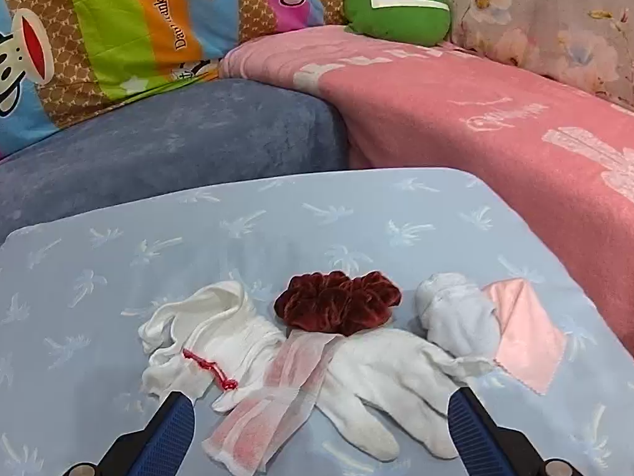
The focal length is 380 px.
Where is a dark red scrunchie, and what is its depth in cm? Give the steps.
Location: (318, 303)
Edge pixels: (274, 303), (399, 303)
Span in pixels = 399 - 274 = 125 px
True span ≈ 8.9 cm
Distance from the camera = focal length * true span / span in pixels = 380 * 8.9 / 125 = 27.1 cm
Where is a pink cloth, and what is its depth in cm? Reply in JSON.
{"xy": [530, 351], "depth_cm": 26.2}
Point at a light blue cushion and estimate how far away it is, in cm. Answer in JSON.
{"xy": [221, 131], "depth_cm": 61.6}
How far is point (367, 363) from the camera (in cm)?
24.3
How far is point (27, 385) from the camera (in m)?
0.241
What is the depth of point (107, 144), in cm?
59.6
